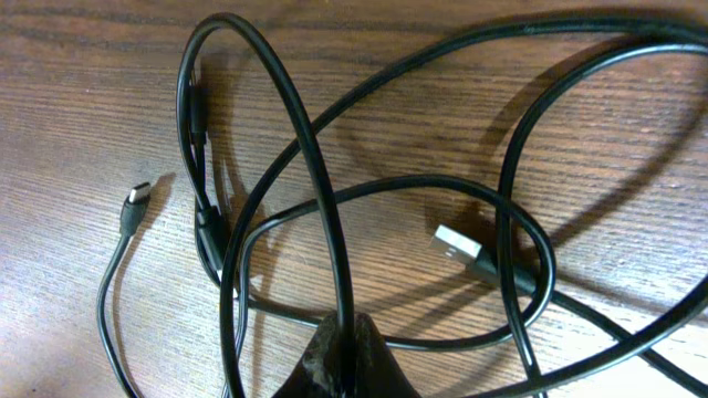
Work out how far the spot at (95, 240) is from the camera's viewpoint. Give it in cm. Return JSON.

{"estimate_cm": 17.8}

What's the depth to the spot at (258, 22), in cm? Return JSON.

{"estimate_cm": 11.4}

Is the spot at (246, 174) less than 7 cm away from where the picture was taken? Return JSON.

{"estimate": false}

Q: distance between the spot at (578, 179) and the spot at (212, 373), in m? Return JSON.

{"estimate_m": 0.172}

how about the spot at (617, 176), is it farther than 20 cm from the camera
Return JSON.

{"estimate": false}

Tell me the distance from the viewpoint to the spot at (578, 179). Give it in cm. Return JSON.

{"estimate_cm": 9.3}

